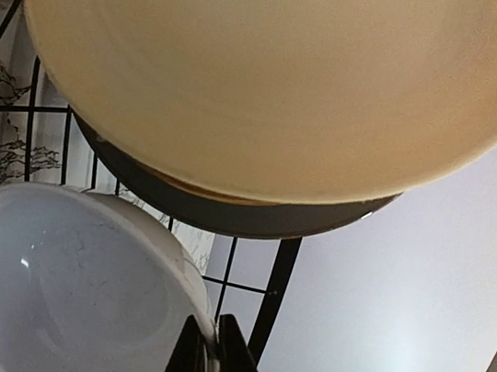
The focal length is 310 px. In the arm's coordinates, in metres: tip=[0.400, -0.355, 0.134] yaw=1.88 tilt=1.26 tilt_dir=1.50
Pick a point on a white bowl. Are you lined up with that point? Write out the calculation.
White bowl: pixel (76, 287)
Going straight down, the gripper lands at: (16, 244)
Gap right in the image ≈ 0.002 m
Gap up in the image ≈ -0.027 m
Image right, in the arm's axes = (cos(yaw), sin(yaw)) = (cos(1.88), sin(1.88)) = (-0.304, 0.953)
Image up, in the arm's axes = (-sin(yaw), cos(yaw)) = (-0.953, -0.304)
Move = gap right × image right + gap up × image up = 0.002 × (-0.304, 0.953) + (-0.027) × (-0.953, -0.304) = (0.025, 0.010) m
New position = tip + move = (0.400, -0.355) + (0.025, 0.010) = (0.425, -0.345) m
Length of the move = √(0.025² + 0.010²) = 0.027 m
Lined up (within 0.02 m)? 0.027 ≥ 0.02, so no
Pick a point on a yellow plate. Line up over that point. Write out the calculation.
Yellow plate: pixel (274, 70)
Going straight down, the gripper lands at: (16, 244)
Gap right in the image ≈ 0.063 m
Gap up in the image ≈ 0.057 m
Image right, in the arm's axes = (cos(yaw), sin(yaw)) = (cos(1.88), sin(1.88)) = (-0.304, 0.953)
Image up, in the arm's axes = (-sin(yaw), cos(yaw)) = (-0.953, -0.304)
Move = gap right × image right + gap up × image up = 0.063 × (-0.304, 0.953) + 0.057 × (-0.953, -0.304) = (-0.073, 0.043) m
New position = tip + move = (0.400, -0.355) + (-0.073, 0.043) = (0.327, -0.312) m
Length of the move = √((-0.073)² + 0.043²) = 0.085 m
Lined up before moving (within 0.02 m)? 0.085 ≥ 0.02, so no
